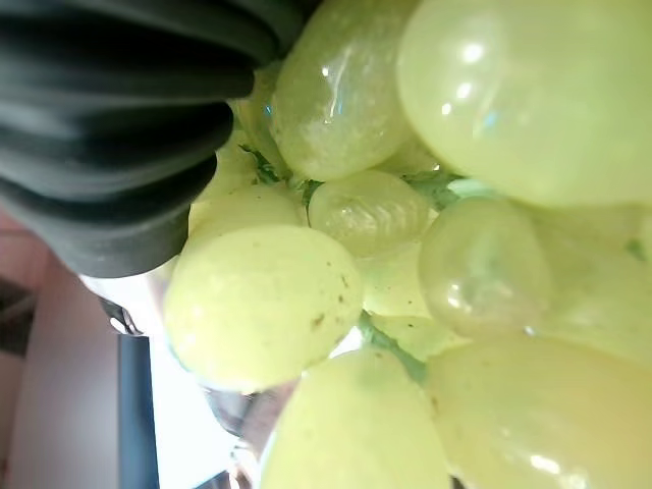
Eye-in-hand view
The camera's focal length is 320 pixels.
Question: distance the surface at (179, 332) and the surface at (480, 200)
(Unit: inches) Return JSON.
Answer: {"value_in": 2.9}

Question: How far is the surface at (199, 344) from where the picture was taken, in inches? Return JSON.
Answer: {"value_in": 2.8}

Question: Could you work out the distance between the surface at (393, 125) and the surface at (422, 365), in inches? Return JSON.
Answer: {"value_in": 2.1}

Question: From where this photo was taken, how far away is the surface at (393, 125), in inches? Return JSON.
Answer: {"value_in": 2.7}

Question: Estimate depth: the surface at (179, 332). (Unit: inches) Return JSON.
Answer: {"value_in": 2.9}

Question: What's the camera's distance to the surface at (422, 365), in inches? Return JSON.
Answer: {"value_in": 3.0}

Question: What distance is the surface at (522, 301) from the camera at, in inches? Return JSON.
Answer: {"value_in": 2.6}

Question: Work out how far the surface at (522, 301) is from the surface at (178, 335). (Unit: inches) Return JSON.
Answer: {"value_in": 2.9}

